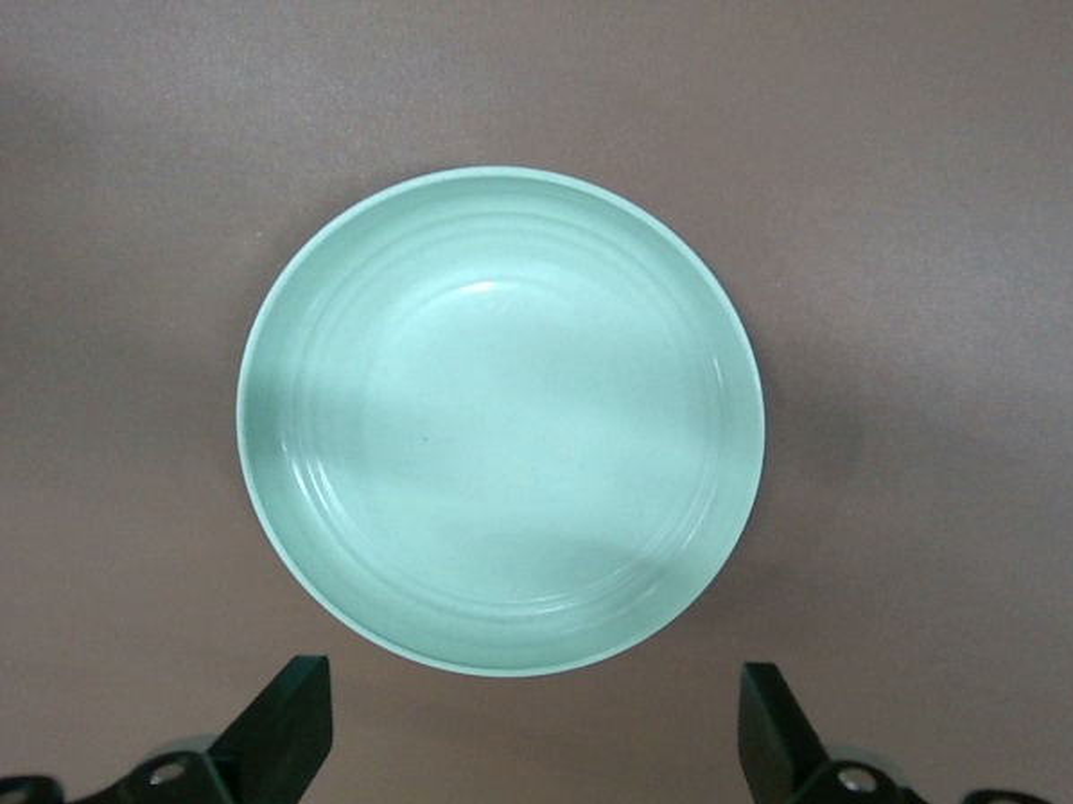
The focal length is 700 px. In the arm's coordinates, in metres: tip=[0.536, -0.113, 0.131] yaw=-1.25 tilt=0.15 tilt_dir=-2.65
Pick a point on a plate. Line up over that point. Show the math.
Plate: pixel (499, 411)
Spot straight below the gripper: (547, 512)
Gap right in the picture ≈ -0.018 m
Gap up in the picture ≈ 0.043 m
Picture right, in the arm's axes = (cos(yaw), sin(yaw)) = (cos(-1.25), sin(-1.25)) = (0.315, -0.949)
Picture up, in the arm's axes = (-sin(yaw), cos(yaw)) = (0.949, 0.315)
Move = gap right × picture right + gap up × picture up = -0.018 × (0.315, -0.949) + 0.043 × (0.949, 0.315) = (0.035, 0.031) m
New position = tip + move = (0.536, -0.113) + (0.035, 0.031) = (0.571, -0.082) m
Distance to move = √(0.035² + 0.031²) = 0.047 m
Lined up before the move (within 0.02 m)? 0.047 ≥ 0.02, so no
